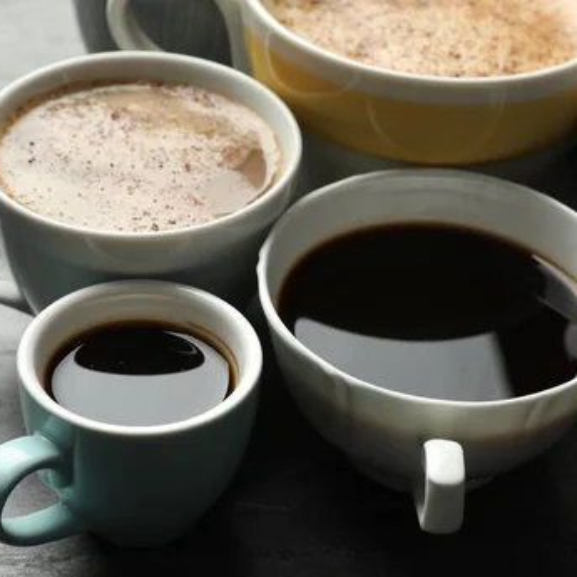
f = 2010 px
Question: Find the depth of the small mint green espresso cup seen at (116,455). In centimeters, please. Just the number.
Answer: 49.7

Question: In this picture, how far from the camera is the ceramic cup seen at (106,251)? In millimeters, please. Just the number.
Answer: 532

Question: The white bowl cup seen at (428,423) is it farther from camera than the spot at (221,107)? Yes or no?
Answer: No

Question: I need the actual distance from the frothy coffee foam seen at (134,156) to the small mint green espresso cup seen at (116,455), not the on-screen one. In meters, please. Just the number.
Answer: 0.109

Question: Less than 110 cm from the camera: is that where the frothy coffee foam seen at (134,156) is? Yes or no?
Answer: Yes

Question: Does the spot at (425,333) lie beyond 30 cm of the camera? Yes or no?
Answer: Yes

